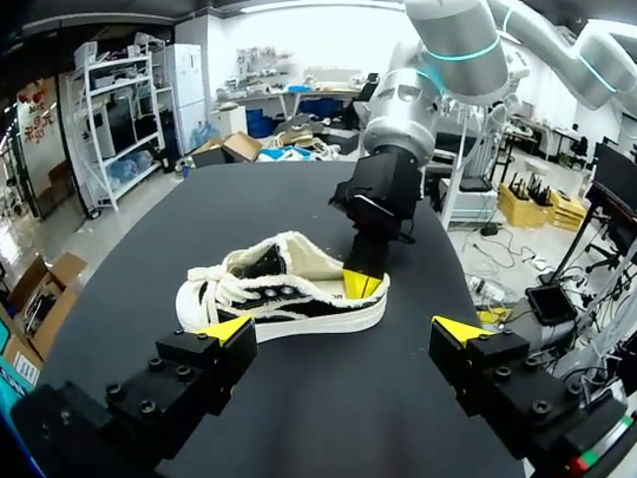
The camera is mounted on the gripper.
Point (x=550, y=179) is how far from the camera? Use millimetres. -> about 2388 mm
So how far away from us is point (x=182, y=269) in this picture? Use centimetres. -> about 37.0 cm
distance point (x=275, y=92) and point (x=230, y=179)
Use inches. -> about 154.9 in
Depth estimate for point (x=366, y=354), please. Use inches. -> about 9.9 in
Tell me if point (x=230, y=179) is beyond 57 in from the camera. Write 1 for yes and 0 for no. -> 0
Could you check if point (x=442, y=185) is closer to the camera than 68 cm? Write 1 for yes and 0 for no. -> 0
